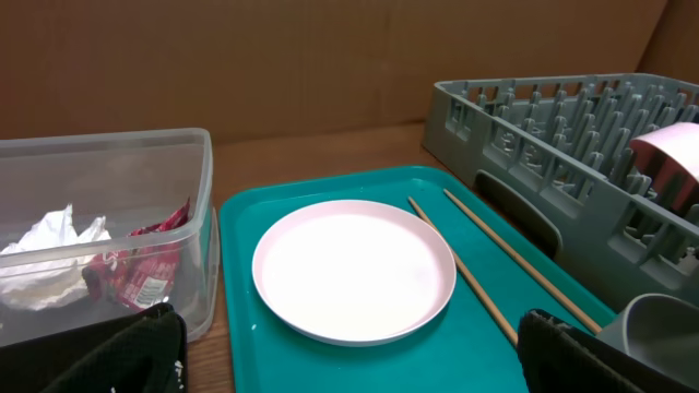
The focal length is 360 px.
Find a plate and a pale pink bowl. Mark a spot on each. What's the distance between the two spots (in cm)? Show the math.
Plate: at (355, 269), depth: about 34.2 cm
Pale pink bowl: at (666, 147), depth: about 35.6 cm
Offset across the image: about 33.7 cm
Depth offset = 35.6 - 34.2 = 1.4 cm
Straight-line distance = sqrt(offset across the image^2 + depth offset^2) = sqrt(33.7^2 + 1.4^2) = 33.7 cm
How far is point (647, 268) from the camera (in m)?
0.290
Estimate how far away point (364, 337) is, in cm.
27.7
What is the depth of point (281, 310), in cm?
29.0
